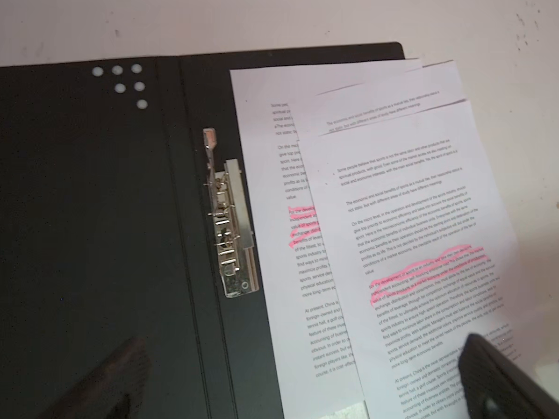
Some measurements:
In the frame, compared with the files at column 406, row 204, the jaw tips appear lower.
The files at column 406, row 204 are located 10.1 in from the end effector's fingertips.
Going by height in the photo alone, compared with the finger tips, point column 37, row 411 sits lower.
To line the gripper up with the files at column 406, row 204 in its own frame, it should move 4.6 in to the right and 3.1 in down.
